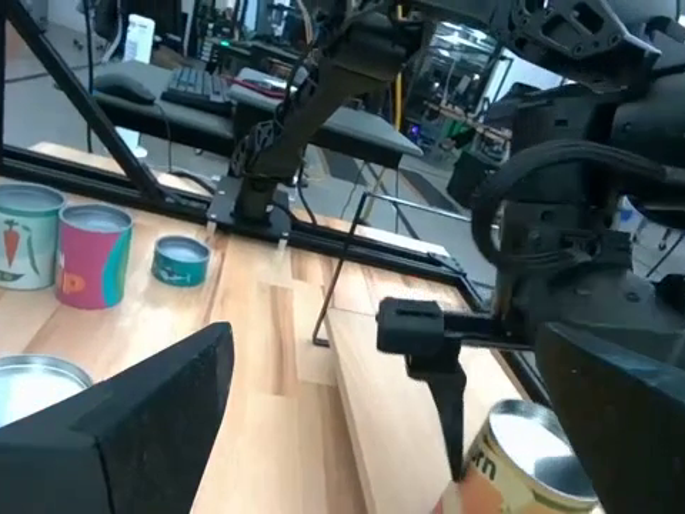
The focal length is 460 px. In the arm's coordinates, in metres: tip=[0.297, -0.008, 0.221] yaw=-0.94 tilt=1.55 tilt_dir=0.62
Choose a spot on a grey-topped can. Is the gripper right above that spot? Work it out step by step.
Grey-topped can: at (24, 206)
Going straight down, the gripper lands: below the picture
Gap right in the picture: about -0.271 m
Gap up in the picture: about 0.309 m
Picture right, in the arm's axes = (cos(yaw), sin(yaw)) = (cos(-0.94), sin(-0.94)) = (0.590, -0.808)
Picture up, in the arm's axes = (-sin(yaw), cos(yaw)) = (0.808, 0.590)
Move = gap right * picture right + gap up * picture up = -0.271 * (0.590, -0.808) + 0.309 * (0.808, 0.590) = (0.090, 0.401) m
Goal = tip + move = (0.297, -0.008) + (0.090, 0.401) = (0.387, 0.393) m
Distance to move = sqrt(0.090^2 + 0.401^2) = 0.411 m
Lined up (within 0.02 m)? 0.411 >= 0.02, so no
